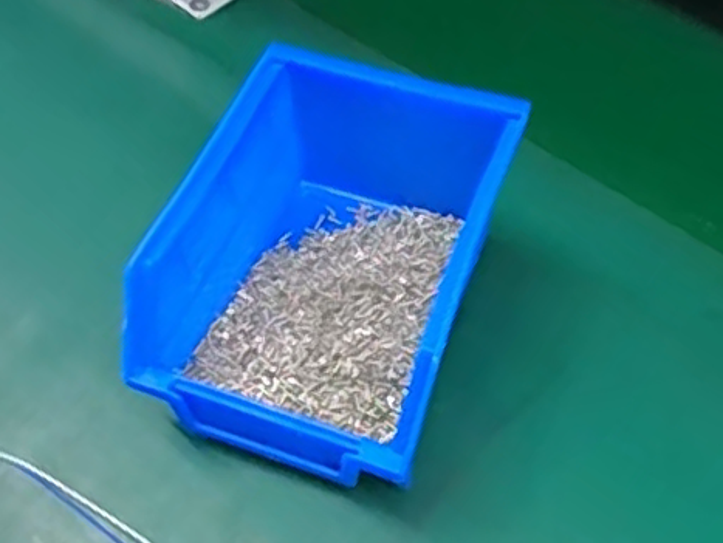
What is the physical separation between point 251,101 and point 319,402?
0.118 meters

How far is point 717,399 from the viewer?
33.6 cm

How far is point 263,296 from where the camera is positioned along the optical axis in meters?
0.361

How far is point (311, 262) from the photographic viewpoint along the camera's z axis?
14.68 inches

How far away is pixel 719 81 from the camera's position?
3.911ft

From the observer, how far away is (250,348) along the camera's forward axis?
1.119 feet

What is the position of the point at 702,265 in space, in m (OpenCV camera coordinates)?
(0.139, -0.003, 0.368)

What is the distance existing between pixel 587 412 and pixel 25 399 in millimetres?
218

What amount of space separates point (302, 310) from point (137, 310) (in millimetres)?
73

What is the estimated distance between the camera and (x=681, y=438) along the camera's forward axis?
331mm

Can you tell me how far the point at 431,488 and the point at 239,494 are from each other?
0.070m

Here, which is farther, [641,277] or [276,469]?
[641,277]

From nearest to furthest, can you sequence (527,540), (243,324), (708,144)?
1. (527,540)
2. (243,324)
3. (708,144)

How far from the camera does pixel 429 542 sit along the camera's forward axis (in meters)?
0.317

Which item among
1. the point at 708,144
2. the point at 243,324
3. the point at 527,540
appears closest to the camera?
the point at 527,540

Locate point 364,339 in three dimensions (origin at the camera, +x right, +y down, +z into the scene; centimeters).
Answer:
(0.1, 2.6, 34.6)

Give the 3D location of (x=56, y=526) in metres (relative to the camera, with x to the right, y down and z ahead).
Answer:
(-0.110, 0.092, 0.321)

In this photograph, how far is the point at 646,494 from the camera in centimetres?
32.1

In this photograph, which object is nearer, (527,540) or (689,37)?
(527,540)

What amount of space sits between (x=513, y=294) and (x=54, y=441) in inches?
7.42

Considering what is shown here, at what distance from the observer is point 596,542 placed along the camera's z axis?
0.314 meters

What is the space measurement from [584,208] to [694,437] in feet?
0.351
